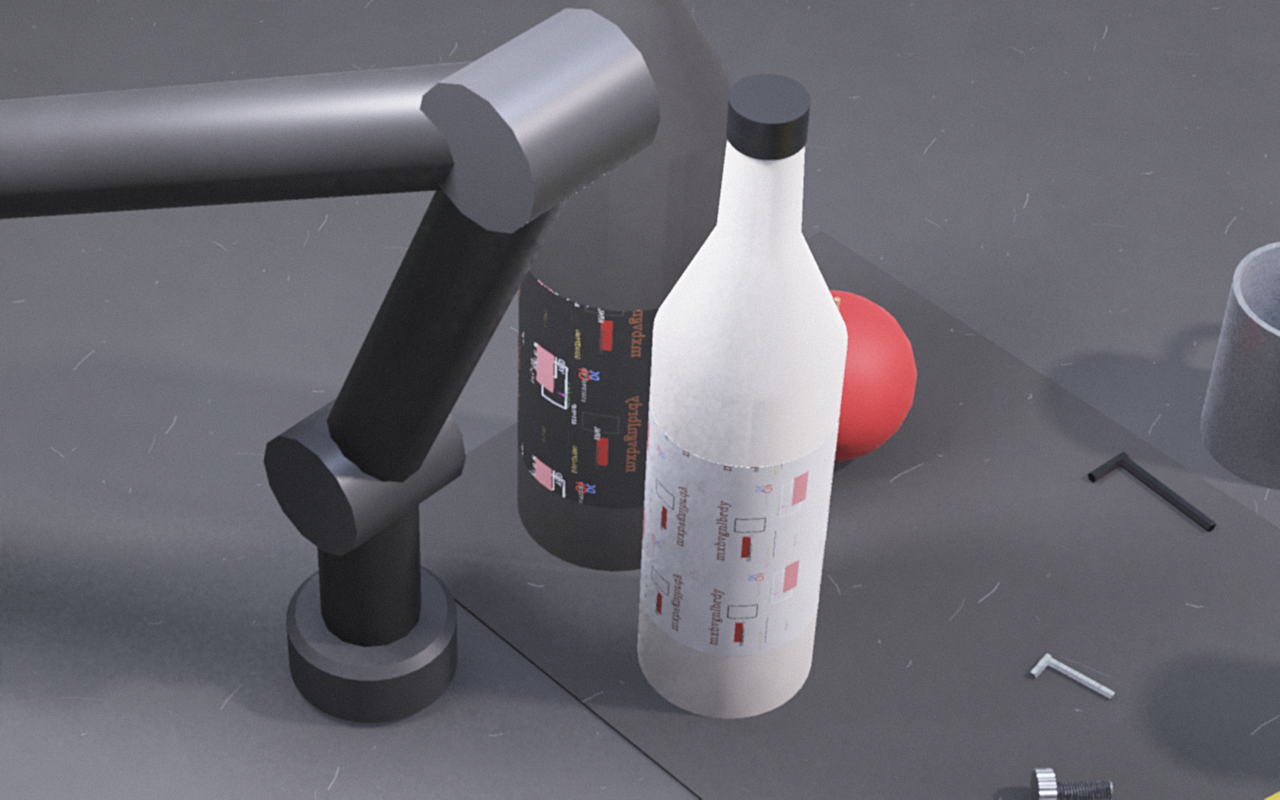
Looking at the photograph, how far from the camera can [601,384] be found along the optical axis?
1.214 meters

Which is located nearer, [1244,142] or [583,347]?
[583,347]

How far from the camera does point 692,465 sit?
113.6 centimetres

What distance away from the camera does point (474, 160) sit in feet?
3.111

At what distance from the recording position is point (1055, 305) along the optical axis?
1437mm

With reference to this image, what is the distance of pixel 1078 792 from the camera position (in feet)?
3.912

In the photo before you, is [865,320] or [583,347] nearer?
[583,347]

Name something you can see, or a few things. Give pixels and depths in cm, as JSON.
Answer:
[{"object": "hex key", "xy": [1070, 674], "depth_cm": 125.1}]

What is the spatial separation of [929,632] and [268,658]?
0.949 ft

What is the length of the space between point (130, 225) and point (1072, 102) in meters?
0.507

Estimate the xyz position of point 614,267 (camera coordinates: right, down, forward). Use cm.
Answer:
(-1.0, -5.4, 116.9)

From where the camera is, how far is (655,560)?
1.191 m

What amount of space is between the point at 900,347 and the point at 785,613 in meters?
0.174

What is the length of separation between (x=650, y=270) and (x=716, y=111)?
72mm

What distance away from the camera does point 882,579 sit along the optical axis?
1293 mm

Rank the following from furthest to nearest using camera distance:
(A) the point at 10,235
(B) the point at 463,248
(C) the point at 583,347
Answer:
(A) the point at 10,235 > (C) the point at 583,347 > (B) the point at 463,248

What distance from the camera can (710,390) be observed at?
1.105m

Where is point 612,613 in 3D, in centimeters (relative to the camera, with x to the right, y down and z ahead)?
(-1.2, 9.4, 127.2)
